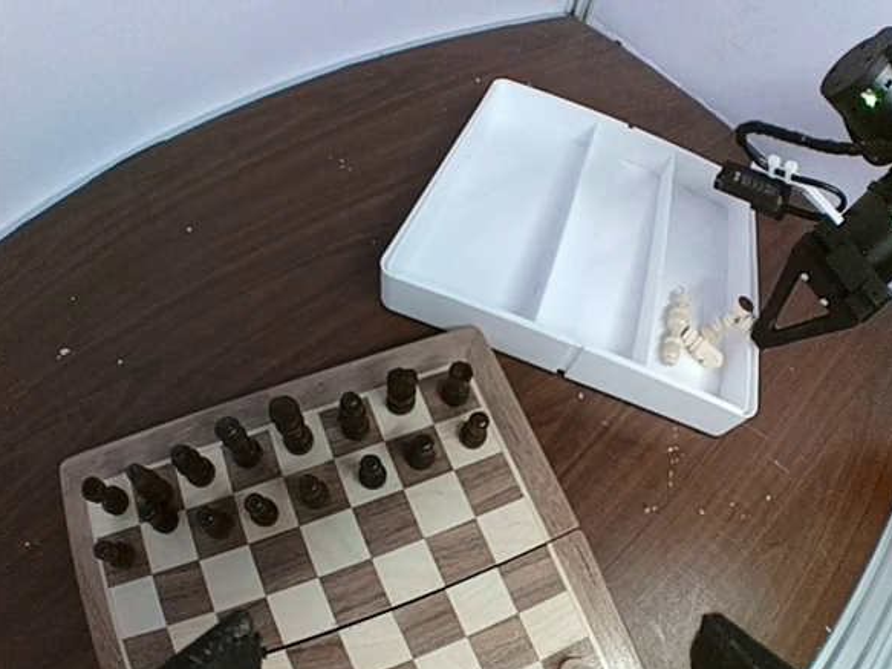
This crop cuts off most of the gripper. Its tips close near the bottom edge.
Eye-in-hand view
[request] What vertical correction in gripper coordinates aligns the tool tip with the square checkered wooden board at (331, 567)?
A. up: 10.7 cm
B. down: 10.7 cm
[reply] B. down: 10.7 cm
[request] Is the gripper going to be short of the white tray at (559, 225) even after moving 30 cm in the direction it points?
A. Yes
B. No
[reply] A. Yes
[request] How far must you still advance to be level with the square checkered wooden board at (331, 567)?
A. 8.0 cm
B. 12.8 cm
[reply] B. 12.8 cm
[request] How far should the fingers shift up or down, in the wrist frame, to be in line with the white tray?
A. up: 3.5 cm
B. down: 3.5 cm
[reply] A. up: 3.5 cm
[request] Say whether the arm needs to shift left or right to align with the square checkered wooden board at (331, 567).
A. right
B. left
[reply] B. left
